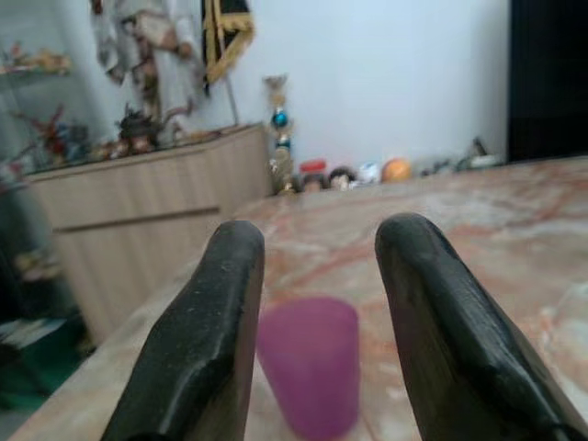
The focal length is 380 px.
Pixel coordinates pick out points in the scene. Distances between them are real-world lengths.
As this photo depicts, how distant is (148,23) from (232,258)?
130.2 cm

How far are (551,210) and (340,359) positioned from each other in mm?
497

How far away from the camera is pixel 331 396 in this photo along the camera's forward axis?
0.231 meters

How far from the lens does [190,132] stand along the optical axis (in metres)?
1.237

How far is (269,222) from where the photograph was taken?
29.00 inches

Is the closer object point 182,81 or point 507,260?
point 507,260

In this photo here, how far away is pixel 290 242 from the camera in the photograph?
2.025 feet

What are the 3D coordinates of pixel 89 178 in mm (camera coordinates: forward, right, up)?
(1003, -570, 108)

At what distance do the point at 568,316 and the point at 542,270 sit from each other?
3.45 inches

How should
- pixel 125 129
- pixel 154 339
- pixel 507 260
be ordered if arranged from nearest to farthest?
pixel 154 339
pixel 507 260
pixel 125 129

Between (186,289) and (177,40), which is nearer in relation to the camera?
(186,289)

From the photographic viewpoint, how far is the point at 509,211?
57.9 cm

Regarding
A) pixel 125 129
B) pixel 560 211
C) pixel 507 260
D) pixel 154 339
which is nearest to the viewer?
pixel 154 339

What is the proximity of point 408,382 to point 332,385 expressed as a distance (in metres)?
0.152

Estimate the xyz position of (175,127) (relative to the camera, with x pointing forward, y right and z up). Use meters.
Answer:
(1.211, -0.404, 0.300)

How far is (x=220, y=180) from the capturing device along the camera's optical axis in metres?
0.972

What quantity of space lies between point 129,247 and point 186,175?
0.301m

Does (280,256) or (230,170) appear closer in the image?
(280,256)

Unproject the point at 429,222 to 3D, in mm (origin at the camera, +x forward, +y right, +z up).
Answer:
(99, 35, -1)

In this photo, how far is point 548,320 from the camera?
12.79 inches

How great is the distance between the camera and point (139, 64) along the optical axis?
1.193m

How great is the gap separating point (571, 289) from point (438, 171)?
1074mm

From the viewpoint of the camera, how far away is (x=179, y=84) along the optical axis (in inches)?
47.70
